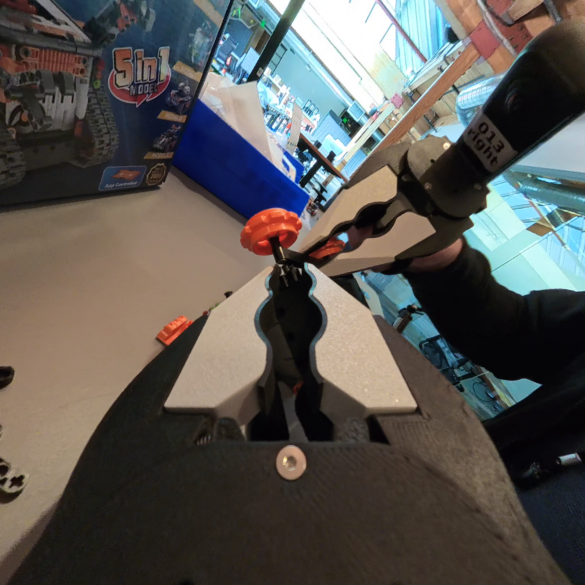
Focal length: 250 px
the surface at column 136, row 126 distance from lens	220 mm
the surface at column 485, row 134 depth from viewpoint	170 mm
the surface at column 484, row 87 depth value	2968 mm
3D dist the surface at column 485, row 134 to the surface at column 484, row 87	4270 mm
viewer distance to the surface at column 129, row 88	190 mm
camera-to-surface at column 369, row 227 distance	217 mm
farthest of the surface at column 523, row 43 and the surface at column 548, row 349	The surface at column 523, row 43
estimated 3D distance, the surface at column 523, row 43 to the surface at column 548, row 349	4339 mm
